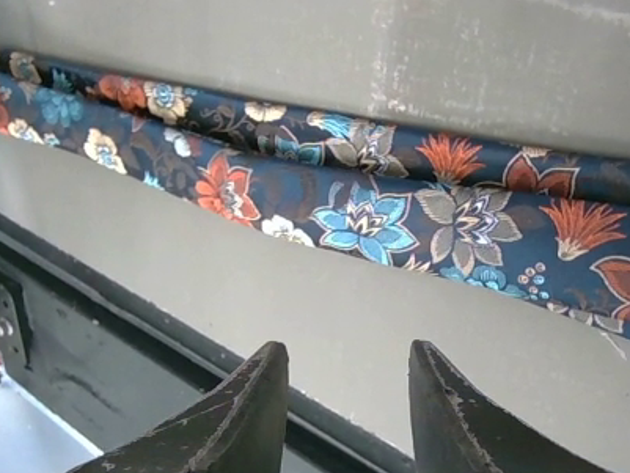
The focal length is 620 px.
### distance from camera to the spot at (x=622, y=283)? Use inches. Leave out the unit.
6.2

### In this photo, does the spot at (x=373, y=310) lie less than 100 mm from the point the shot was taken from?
no

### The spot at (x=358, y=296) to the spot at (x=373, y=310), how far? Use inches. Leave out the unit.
0.3

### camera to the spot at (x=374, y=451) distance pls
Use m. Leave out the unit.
0.275

